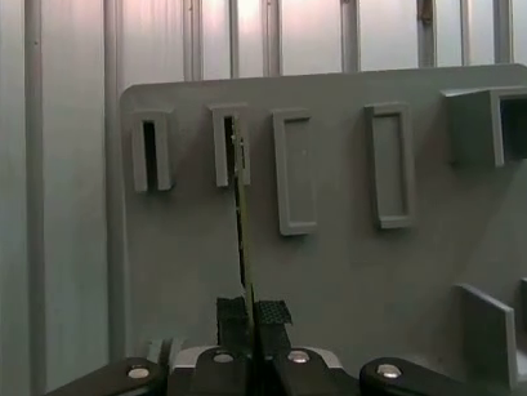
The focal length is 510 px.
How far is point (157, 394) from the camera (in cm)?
10.1
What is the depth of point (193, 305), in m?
0.247
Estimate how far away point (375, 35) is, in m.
0.259
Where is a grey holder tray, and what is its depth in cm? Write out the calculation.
Position in the image: (394, 194)
Opposite edges: (342, 75), (358, 368)
Apparent span = √((358 − 342)² + (368 − 75)²) = 293 px
Real span ≈ 14.4 cm
Distance from the camera = focal length × real span ÷ apparent span = 510 × 14.4 ÷ 293 = 25.1 cm
